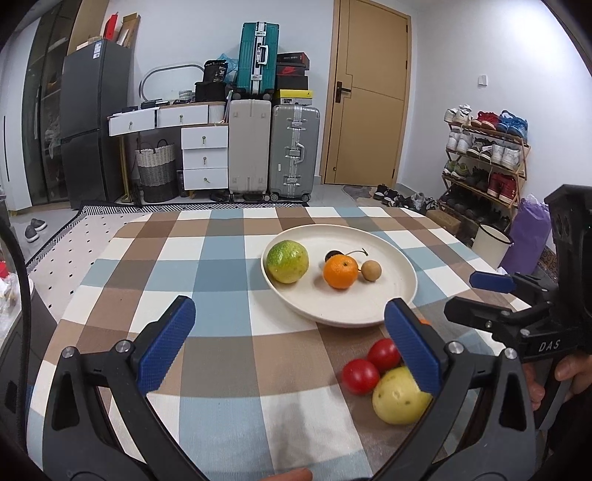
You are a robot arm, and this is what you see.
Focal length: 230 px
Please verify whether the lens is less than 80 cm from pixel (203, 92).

no

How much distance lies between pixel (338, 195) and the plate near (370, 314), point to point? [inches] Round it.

I get 74 in.

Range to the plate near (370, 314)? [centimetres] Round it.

23 cm.

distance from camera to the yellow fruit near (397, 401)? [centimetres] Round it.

Looks like 11 cm.

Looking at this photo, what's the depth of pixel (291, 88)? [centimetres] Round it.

Depth: 149 cm.

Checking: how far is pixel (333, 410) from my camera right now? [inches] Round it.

Its depth is about 5 in.

